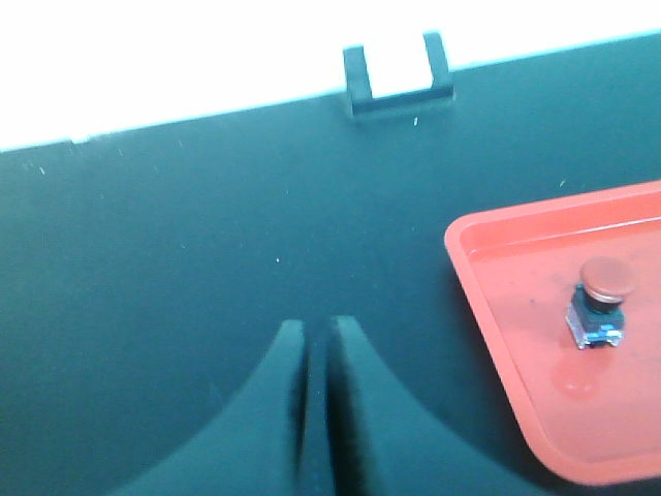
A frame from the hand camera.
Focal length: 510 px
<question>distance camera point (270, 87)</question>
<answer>79.1 cm</answer>
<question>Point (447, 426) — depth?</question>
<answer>38.3 cm</answer>
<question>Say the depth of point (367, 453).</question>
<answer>6.6 cm</answer>
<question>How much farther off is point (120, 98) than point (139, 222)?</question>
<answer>14.9 cm</answer>
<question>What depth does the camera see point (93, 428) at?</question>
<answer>43.4 cm</answer>
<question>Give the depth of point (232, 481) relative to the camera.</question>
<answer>5.8 cm</answer>
